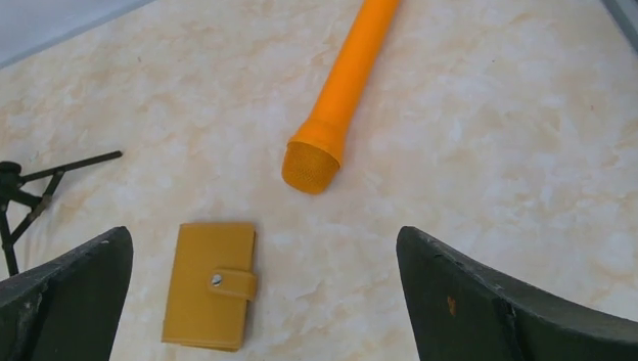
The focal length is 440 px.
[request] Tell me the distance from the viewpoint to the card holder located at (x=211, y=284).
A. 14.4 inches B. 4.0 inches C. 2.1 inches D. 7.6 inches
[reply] A
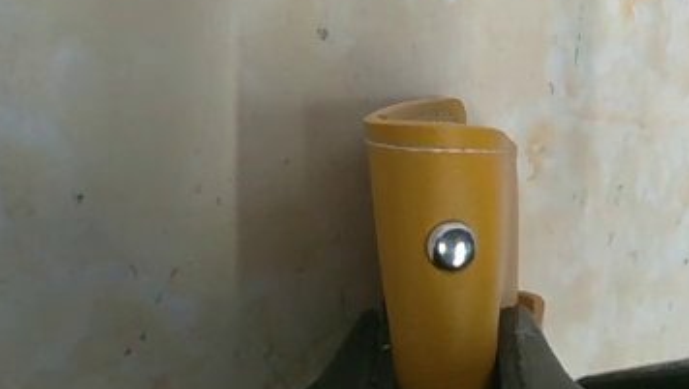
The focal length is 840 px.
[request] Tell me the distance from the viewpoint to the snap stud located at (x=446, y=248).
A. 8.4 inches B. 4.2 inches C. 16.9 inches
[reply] B
